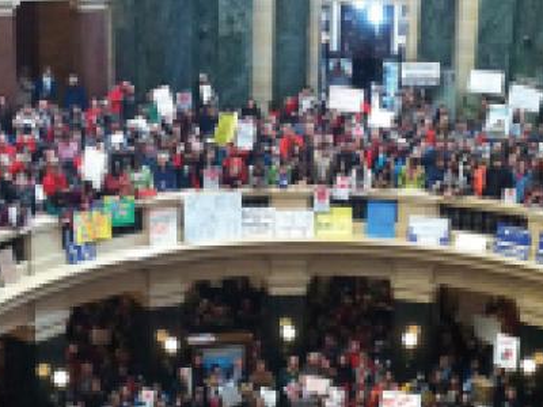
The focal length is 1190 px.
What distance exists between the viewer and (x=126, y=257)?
29.6 metres

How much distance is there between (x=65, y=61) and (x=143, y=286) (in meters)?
10.6

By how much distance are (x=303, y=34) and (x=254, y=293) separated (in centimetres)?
851

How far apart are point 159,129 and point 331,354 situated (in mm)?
7725

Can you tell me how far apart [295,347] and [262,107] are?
26.1 ft

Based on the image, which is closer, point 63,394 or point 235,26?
point 63,394

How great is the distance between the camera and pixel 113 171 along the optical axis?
29.5 metres

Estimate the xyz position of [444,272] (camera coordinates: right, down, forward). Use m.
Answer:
(4.70, 1.86, 32.31)

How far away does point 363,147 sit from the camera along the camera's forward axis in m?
31.3

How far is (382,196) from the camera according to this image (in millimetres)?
31621

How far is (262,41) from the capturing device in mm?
36971

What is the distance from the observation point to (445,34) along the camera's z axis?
121 feet

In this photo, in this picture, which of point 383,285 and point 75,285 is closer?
point 75,285

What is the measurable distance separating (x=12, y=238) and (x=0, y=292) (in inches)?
49.4

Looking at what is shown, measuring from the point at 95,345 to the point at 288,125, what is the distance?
313 inches

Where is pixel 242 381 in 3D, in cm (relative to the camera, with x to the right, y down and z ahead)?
(-77, 470, 3140)

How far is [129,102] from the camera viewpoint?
109 ft

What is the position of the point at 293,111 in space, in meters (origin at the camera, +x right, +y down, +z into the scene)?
(0.64, -2.63, 34.22)

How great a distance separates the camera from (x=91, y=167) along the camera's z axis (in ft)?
92.7

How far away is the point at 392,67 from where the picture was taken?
121 ft
